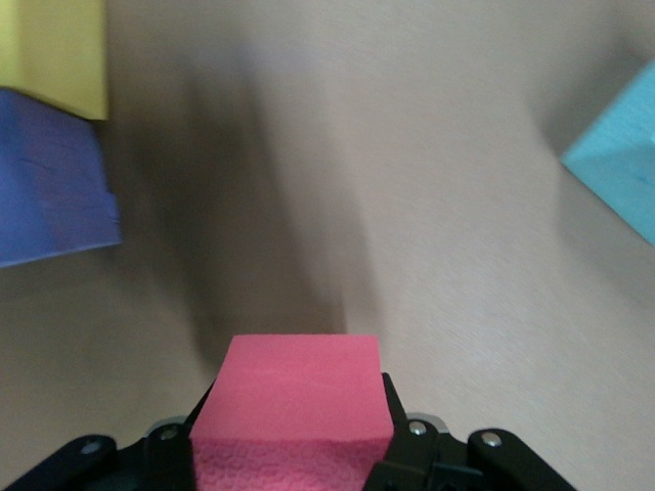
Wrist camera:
the surface at (x=142, y=266) to the small matte red foam cube @ (x=290, y=409) straight line = 12.8 centimeters
lens-to-small matte red foam cube @ (x=290, y=409) distance = 11.2 centimeters
measured depth of the surface at (x=304, y=438) = 10.2 centimeters
the surface at (x=271, y=431) to the surface at (x=304, y=438) straight line = 0.9 centimeters
